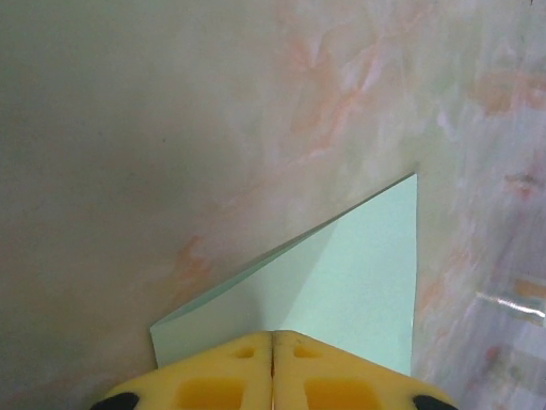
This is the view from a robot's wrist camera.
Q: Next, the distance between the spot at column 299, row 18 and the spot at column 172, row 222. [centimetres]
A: 4.9 centimetres
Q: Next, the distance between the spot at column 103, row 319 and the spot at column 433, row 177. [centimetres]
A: 12.0 centimetres
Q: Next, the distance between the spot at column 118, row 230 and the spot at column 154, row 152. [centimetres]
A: 1.4 centimetres
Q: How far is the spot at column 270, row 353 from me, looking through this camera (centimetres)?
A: 7.9 centimetres
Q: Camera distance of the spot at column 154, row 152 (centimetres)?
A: 6.7 centimetres
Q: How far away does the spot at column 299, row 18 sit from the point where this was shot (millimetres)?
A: 85 millimetres
